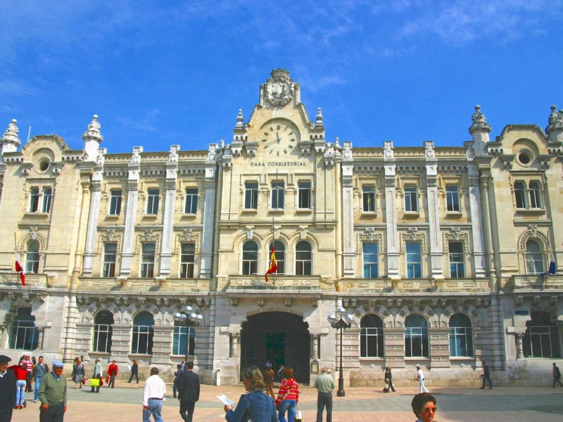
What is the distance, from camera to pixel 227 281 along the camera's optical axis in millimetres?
36544

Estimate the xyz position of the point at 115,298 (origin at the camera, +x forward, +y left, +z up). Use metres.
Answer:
(37.54, 11.70, -6.16)

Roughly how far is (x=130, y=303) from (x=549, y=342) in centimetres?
2862

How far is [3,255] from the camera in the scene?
39.4 meters

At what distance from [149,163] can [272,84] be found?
11124 mm

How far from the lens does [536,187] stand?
37.9m

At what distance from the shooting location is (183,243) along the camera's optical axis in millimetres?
39083

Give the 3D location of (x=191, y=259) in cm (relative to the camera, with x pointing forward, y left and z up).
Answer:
(3879, 660, -353)

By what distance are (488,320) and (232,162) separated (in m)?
21.0

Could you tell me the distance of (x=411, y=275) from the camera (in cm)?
3712

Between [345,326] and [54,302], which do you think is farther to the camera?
[54,302]

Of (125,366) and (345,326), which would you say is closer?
(345,326)

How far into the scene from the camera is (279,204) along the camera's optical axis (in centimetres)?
3835

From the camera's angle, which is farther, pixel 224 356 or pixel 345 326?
pixel 224 356

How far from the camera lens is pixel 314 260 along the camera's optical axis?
1446 inches

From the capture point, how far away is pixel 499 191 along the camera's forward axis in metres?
37.5

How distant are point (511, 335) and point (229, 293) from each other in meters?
18.6

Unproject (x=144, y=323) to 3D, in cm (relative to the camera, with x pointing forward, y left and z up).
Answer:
(3761, 972, -797)

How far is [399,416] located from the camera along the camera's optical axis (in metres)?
20.7

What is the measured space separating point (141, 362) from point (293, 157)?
18079mm

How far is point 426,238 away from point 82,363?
82.8 feet
